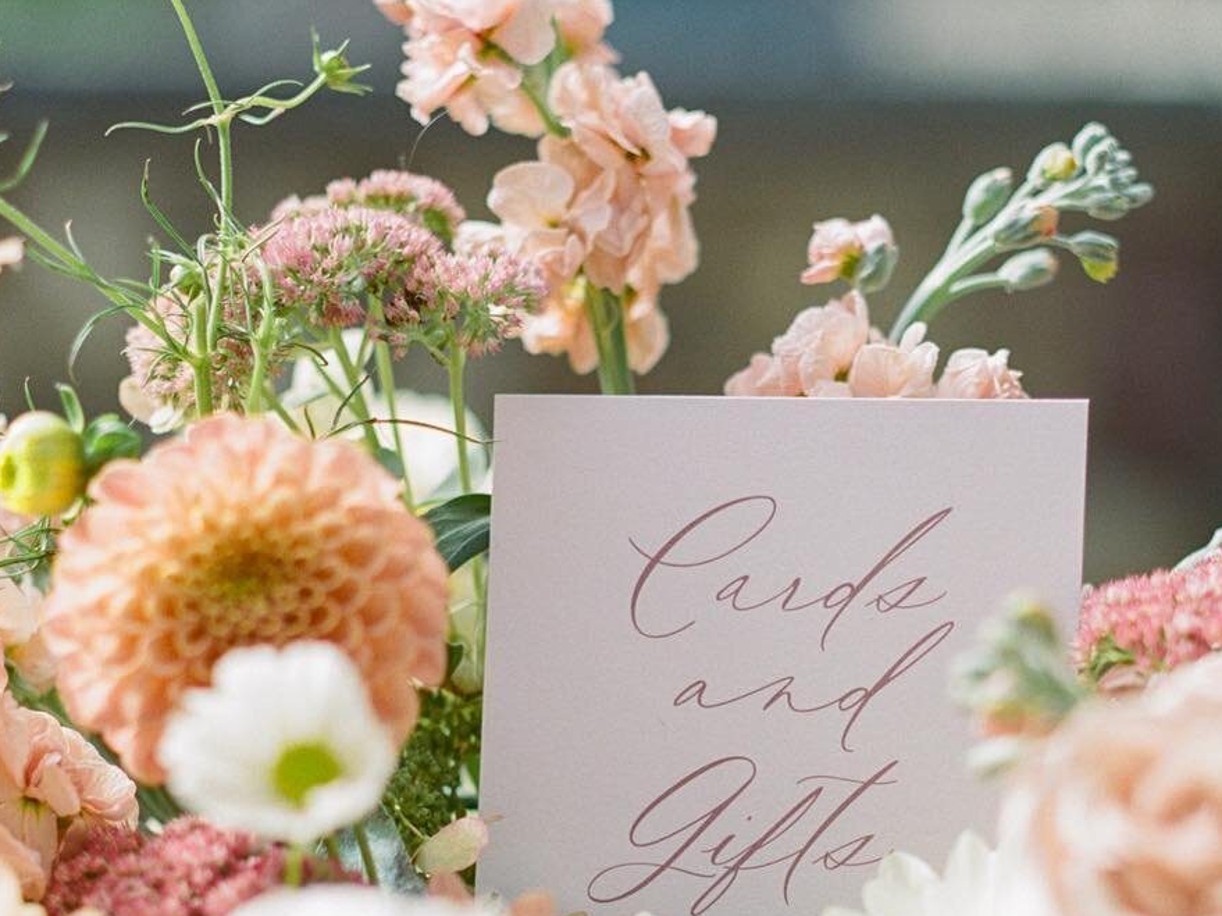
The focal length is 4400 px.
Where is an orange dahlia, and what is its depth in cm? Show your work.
Position in the image: (238, 576)
Edge pixels: (47, 615), (433, 540)
Apparent size = √((433 − 47)² + (615 − 540)²) = 393 px
Physical size ≈ 8.0 cm
Depth = focal length × physical size ÷ apparent size = 4400 × 8.0 ÷ 393 = 89.6 cm
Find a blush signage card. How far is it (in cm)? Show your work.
Position in the image: (751, 645)
Edge pixels: (480, 880), (1086, 405)
Apparent size = √((1086 − 480)² + (880 − 405)²) = 770 px
Physical size ≈ 17.4 cm
Depth = focal length × physical size ÷ apparent size = 4400 × 17.4 ÷ 770 = 99.4 cm
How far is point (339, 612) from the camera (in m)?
0.895
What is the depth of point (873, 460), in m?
0.991
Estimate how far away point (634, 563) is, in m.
0.997
